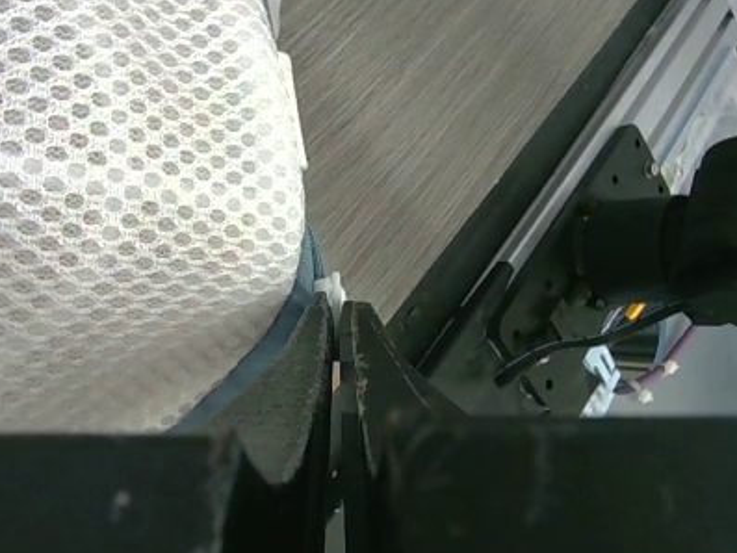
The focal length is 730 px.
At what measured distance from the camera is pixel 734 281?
34.6 centimetres

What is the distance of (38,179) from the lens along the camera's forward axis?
127 mm

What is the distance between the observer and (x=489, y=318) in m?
0.404

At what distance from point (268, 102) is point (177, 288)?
0.135 ft

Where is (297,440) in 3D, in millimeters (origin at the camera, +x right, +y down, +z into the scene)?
(-7, 17, 76)

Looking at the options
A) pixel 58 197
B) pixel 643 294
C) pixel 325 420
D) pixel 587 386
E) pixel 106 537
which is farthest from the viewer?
pixel 587 386

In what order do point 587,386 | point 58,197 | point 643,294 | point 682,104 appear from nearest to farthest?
point 58,197, point 643,294, point 587,386, point 682,104

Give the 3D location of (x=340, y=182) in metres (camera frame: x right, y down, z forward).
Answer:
(-0.013, -0.045, 0.343)

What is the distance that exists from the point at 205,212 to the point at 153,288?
1.8cm

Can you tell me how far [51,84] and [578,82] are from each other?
0.406 m

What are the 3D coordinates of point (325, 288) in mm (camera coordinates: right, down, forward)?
(-9, 2, 148)

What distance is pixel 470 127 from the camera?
402 millimetres

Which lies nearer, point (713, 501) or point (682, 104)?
point (713, 501)

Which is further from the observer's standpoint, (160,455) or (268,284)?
(268,284)

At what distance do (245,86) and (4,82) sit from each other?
0.044m

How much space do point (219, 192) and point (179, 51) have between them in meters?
0.029

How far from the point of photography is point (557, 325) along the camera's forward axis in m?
0.429

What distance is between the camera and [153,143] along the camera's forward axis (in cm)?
13.5

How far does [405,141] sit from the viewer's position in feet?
1.214

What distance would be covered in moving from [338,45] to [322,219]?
86 millimetres

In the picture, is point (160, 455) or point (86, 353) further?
point (86, 353)

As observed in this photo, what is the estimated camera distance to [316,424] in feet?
0.277

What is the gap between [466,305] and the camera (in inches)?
15.88
